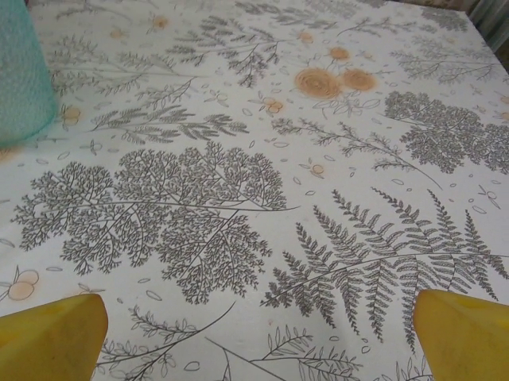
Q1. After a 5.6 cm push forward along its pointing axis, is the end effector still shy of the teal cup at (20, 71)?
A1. Yep.

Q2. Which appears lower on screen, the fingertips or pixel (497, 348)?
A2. In the picture, pixel (497, 348) appears lower than the fingertips.

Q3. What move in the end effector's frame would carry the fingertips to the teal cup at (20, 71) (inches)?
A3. Shift 4.9 in to the left, 2.4 in up and 4.1 in forward.

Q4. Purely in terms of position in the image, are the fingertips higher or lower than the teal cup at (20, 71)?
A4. The fingertips are lower in the image.

